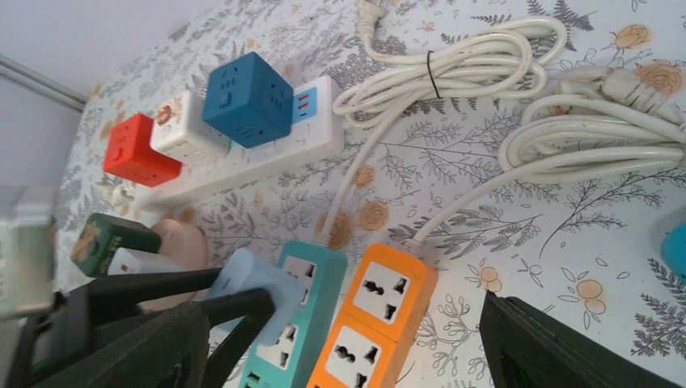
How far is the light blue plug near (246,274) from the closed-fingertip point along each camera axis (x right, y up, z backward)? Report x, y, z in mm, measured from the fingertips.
(-54, -7, -89)

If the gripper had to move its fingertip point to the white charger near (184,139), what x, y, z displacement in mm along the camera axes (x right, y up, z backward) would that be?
(-158, 90, -244)

